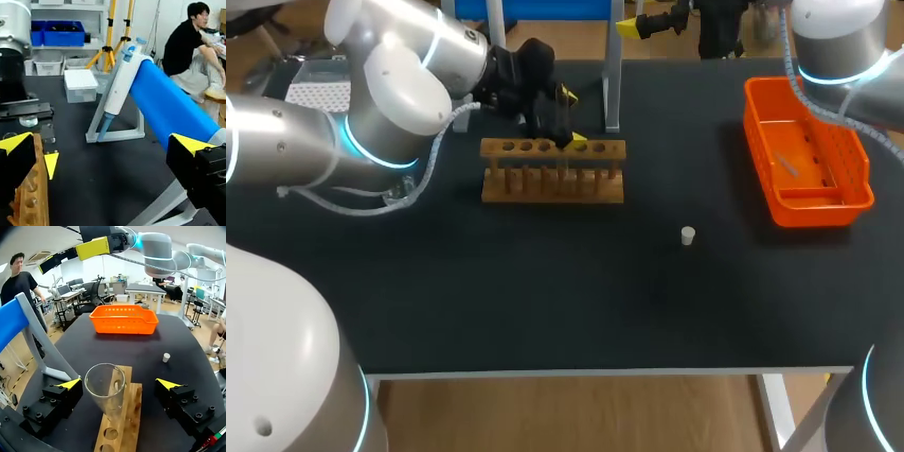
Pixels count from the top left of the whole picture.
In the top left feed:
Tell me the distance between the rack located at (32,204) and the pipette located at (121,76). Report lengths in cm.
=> 26 centimeters
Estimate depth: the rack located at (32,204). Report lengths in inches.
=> 10 inches
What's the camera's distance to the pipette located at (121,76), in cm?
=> 31 centimeters
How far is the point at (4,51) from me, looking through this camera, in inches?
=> 9 inches
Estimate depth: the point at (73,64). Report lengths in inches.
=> 83 inches
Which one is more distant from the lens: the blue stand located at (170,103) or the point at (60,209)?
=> The point at (60,209)
